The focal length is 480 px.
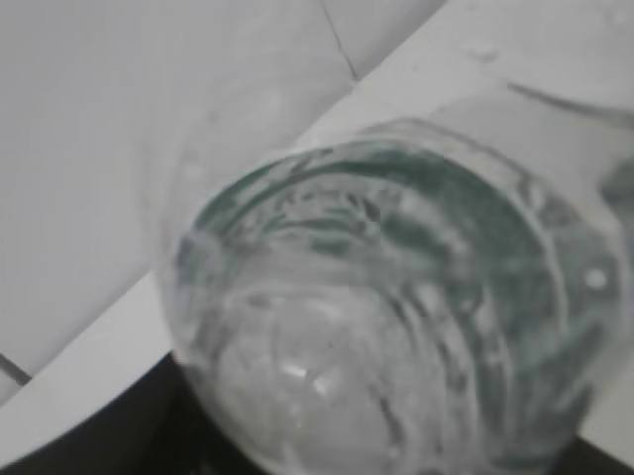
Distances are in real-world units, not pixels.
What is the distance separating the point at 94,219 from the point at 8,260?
0.054 m

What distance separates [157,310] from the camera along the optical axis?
31.7cm

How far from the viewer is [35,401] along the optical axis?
28.6 centimetres

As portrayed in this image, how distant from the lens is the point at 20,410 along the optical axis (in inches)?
11.21

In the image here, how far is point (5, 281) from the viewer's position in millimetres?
302

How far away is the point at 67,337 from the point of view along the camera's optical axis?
333mm

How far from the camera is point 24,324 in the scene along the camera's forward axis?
1.038 ft

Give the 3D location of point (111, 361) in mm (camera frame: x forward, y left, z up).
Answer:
(291, 124, -82)

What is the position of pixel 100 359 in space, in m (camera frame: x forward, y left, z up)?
(0.296, 0.133, -0.082)

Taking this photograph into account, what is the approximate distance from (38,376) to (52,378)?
0.015 meters

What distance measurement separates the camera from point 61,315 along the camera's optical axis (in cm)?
32.8

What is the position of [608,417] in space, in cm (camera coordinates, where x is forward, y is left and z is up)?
(17.6, -10.4, -6.9)

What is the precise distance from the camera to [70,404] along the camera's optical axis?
0.274 metres

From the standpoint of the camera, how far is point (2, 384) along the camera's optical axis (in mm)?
306
